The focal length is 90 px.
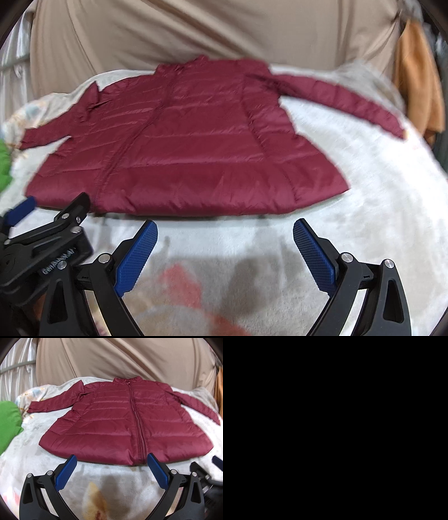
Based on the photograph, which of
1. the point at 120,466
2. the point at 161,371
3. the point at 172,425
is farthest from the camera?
the point at 161,371

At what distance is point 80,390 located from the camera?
30.6cm

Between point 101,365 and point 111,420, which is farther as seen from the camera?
point 101,365

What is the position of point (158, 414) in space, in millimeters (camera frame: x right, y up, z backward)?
(108, 33, -174)

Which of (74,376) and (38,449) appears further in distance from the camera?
(74,376)

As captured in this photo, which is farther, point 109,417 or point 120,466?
point 109,417

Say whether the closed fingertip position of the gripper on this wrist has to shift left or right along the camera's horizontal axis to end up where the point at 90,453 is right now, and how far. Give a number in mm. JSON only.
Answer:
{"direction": "left", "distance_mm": 26}

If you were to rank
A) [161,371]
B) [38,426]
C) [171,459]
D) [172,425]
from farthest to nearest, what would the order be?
1. [161,371]
2. [38,426]
3. [172,425]
4. [171,459]

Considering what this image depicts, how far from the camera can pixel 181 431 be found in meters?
0.128

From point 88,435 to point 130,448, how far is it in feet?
0.210

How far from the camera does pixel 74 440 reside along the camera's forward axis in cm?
11.8

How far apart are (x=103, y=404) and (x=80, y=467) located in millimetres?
166

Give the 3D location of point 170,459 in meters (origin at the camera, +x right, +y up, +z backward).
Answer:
(0.079, -0.039, -0.091)

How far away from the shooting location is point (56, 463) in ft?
0.404

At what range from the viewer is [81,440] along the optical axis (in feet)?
0.383

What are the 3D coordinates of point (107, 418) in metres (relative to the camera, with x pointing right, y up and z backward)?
(-0.007, 0.021, -0.163)

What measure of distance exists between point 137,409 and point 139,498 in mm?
183

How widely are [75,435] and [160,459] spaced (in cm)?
12.5

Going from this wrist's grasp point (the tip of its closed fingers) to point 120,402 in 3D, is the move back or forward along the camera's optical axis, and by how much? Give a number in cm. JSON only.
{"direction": "forward", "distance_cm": 11.2}

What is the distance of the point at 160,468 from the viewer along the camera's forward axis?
6.6cm

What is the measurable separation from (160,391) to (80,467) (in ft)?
1.220

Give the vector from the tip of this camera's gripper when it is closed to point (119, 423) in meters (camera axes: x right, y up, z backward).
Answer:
(0.014, 0.045, -0.012)

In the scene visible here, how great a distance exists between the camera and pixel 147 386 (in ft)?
1.062

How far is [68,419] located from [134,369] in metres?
0.421

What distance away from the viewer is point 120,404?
0.227 metres

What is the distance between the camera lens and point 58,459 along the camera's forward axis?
0.425ft

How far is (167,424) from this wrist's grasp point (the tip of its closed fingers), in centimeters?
11.9
